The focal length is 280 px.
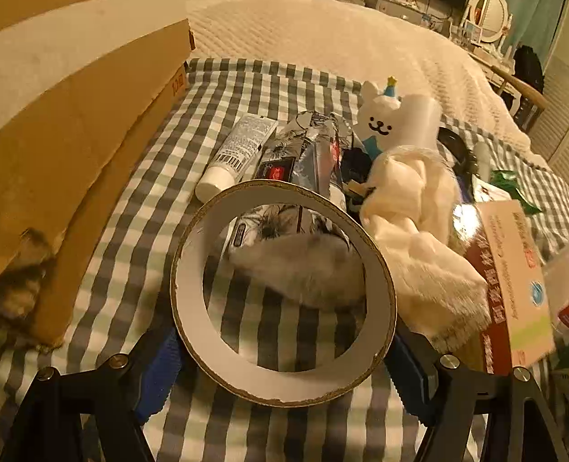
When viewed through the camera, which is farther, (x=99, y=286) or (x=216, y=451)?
(x=99, y=286)

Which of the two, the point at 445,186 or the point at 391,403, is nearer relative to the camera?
the point at 391,403

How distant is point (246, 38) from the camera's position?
0.982 feet

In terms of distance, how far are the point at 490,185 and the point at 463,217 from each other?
0.10m

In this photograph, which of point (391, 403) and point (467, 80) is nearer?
point (391, 403)

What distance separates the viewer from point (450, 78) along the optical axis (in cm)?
35.9

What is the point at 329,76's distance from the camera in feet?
0.92

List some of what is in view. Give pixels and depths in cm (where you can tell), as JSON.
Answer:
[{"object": "patterned packet", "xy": [307, 149]}, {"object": "checked cloth", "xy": [248, 443], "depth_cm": 9.6}, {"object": "white cat plush", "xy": [383, 116], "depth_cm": 18.8}, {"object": "white tube", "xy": [235, 154], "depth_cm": 18.7}, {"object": "white quilt", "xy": [321, 36], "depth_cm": 32.5}, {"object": "open cardboard box", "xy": [49, 140]}]

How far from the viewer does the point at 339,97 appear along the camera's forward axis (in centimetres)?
26.9

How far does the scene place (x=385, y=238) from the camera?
133 millimetres

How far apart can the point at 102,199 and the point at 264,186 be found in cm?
10.9

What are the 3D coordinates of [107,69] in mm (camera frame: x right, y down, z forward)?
(-92, -84, 105)

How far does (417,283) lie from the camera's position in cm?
11.8

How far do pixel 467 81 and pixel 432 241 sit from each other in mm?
446

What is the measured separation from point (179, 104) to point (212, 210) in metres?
0.18

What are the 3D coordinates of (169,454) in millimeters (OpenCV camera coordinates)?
(-51, 98, 85)

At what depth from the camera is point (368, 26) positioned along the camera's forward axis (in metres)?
0.37

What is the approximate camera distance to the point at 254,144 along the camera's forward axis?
0.665ft
